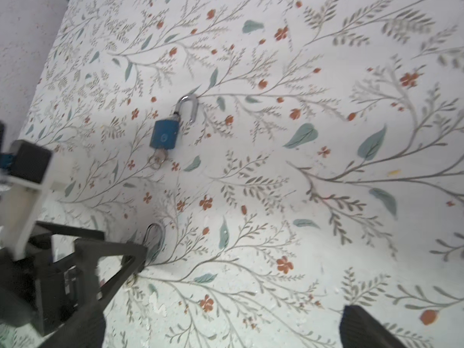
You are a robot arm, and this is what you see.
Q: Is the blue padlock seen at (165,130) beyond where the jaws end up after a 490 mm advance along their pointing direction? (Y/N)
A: N
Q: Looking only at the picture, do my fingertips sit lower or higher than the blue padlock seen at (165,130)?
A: In the picture, the fingertips appear lower than the blue padlock seen at (165,130).
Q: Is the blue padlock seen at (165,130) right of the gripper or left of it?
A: To center on the blue padlock seen at (165,130), the arm must translate left.
